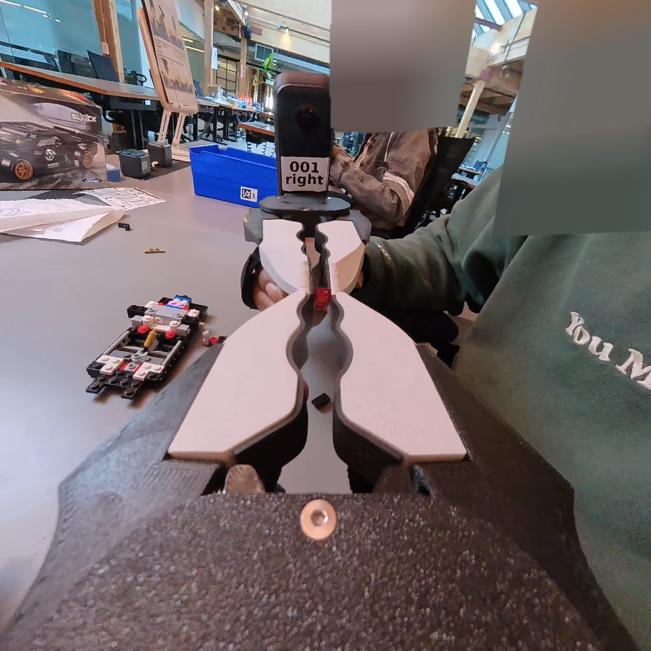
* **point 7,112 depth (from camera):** 414 mm
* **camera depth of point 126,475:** 59 mm
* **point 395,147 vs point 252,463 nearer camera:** point 252,463
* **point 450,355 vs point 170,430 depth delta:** 320 mm
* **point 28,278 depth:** 307 mm
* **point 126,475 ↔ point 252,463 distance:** 24 mm
